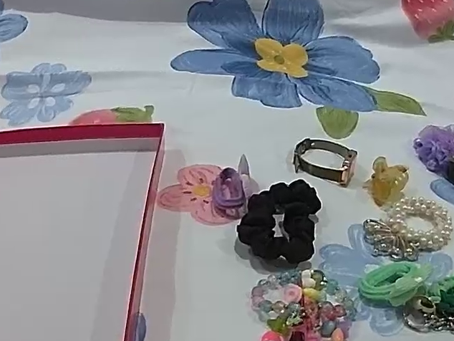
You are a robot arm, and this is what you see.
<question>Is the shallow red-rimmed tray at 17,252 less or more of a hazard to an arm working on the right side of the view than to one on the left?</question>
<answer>Less.</answer>
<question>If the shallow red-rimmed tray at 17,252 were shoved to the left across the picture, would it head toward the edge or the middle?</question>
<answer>The edge.</answer>
